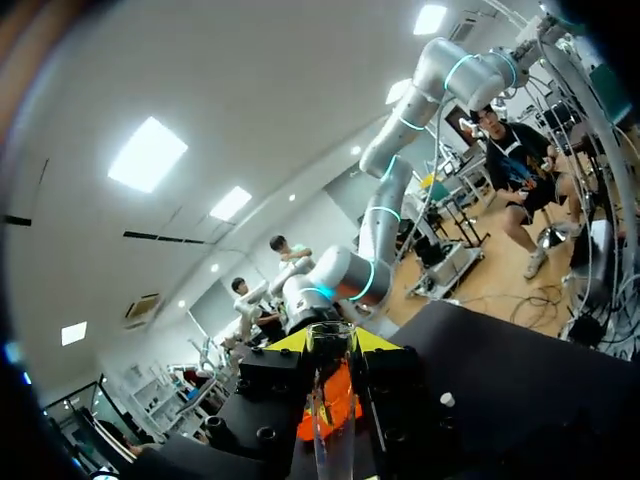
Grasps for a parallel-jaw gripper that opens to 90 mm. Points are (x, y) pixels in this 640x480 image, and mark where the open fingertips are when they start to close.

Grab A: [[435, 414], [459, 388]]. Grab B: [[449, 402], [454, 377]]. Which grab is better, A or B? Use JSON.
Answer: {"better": "A", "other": "finger_hits_object"}

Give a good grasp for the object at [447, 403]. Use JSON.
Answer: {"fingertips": [[440, 410], [458, 394]]}

